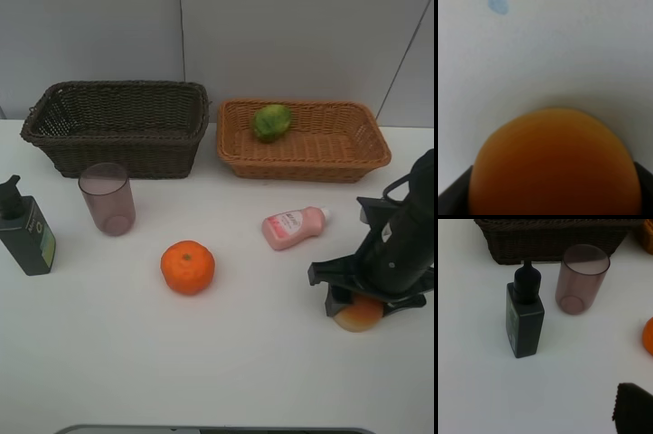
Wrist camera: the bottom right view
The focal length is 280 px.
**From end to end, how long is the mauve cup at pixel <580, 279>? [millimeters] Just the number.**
113

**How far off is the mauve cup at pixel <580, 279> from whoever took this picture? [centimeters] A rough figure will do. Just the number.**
39

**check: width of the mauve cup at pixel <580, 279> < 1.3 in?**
no

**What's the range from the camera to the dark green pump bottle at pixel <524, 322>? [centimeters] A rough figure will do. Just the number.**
34

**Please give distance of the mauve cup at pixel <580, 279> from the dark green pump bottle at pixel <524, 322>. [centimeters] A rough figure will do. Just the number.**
11

